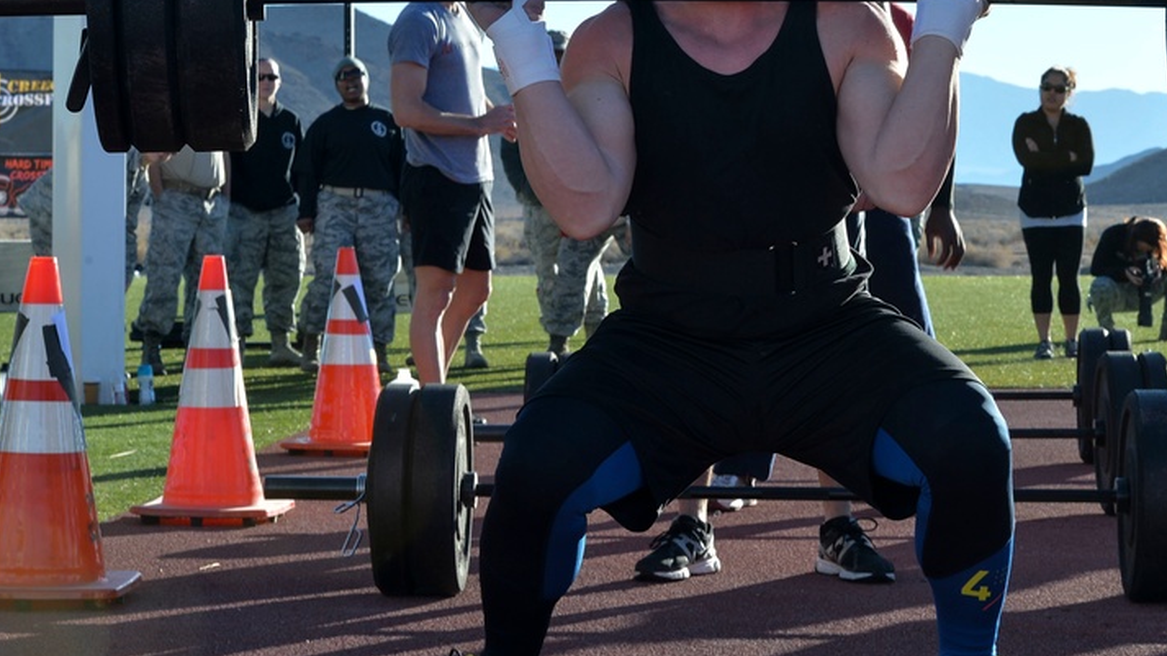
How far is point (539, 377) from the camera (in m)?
5.496
